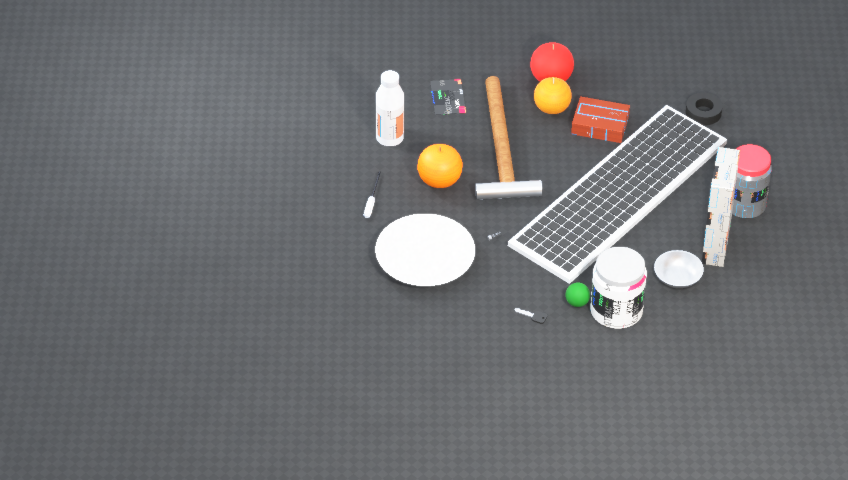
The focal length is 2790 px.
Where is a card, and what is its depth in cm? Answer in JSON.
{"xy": [448, 97], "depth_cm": 485.9}
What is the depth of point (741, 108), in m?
4.849
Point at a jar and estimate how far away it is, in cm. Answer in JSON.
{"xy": [752, 181], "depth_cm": 459.4}
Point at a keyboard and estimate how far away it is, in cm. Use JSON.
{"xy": [617, 194], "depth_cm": 467.6}
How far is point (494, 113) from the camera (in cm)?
479.9
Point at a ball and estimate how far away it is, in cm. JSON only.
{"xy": [577, 294], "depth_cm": 449.4}
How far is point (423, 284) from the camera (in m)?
4.527
